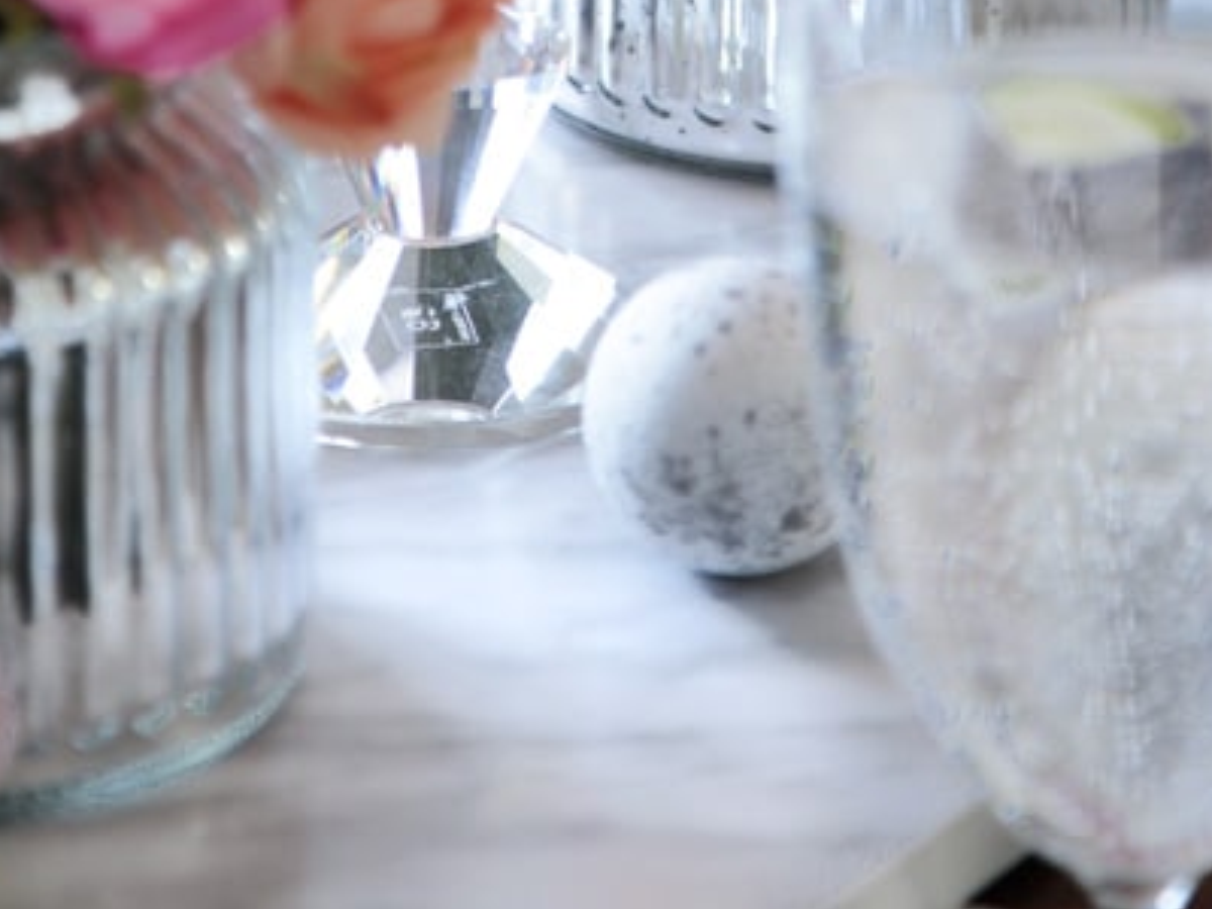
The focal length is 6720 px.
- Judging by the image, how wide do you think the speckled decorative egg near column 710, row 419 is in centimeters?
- I'd put it at 4.8 centimetres.
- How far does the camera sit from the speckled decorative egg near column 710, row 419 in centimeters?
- It's 102.9 centimetres away.
